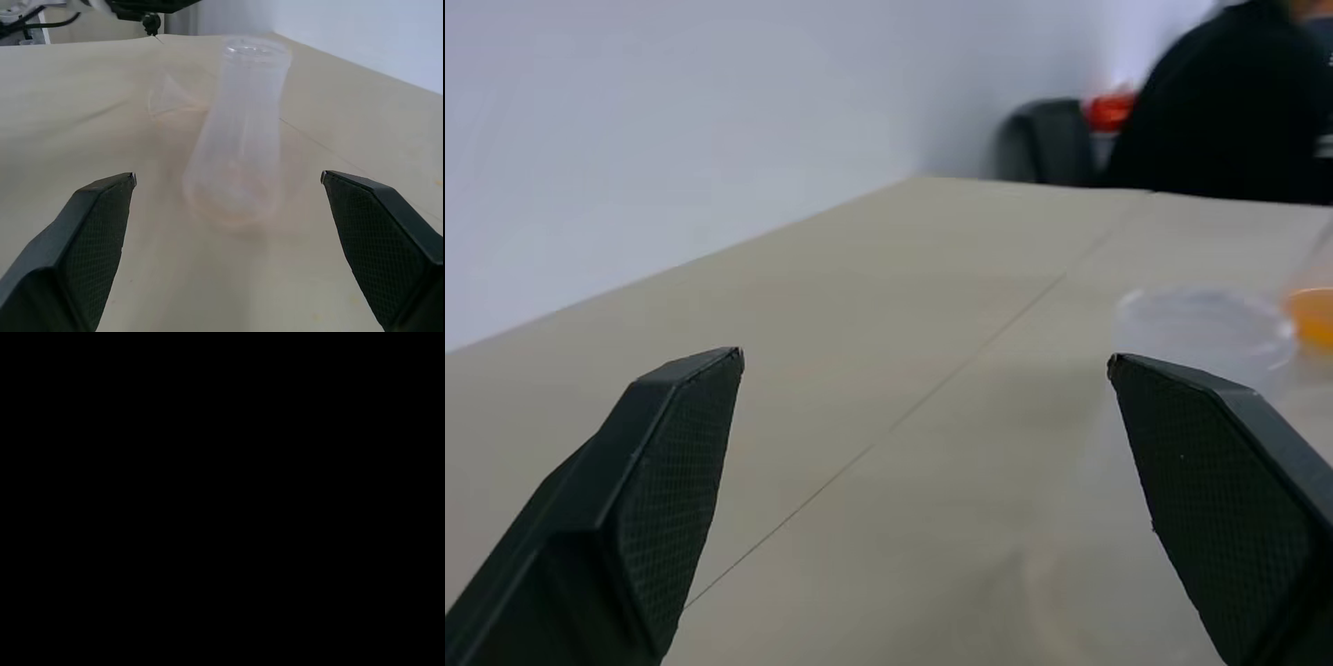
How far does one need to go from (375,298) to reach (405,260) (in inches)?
0.65

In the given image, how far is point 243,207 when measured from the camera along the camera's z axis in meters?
0.226

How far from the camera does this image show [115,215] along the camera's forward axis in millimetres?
80

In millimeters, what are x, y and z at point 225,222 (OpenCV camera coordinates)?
(6, 44, 214)

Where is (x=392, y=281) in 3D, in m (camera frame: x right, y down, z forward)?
(0.041, 0.027, 0.064)

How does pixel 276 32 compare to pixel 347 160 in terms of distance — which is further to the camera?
pixel 276 32

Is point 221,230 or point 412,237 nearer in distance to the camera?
point 412,237

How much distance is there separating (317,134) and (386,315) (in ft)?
0.965

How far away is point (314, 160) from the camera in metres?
0.294

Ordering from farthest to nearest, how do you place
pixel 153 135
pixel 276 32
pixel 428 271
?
pixel 276 32 > pixel 153 135 > pixel 428 271

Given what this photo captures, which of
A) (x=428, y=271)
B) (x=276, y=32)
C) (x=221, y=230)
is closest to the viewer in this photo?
(x=428, y=271)

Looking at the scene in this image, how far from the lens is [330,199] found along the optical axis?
9.6cm

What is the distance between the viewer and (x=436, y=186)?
279 mm

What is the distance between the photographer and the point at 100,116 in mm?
331

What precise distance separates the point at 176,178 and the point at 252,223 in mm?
78

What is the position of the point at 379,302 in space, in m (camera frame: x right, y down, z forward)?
(0.041, 0.034, 0.068)

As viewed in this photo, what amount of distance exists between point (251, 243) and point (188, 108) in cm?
20.5

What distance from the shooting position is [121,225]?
85 mm

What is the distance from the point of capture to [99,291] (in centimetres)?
6.9

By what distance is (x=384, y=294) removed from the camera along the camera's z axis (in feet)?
0.217

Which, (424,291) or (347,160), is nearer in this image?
(424,291)

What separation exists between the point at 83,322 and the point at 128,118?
11.55 inches
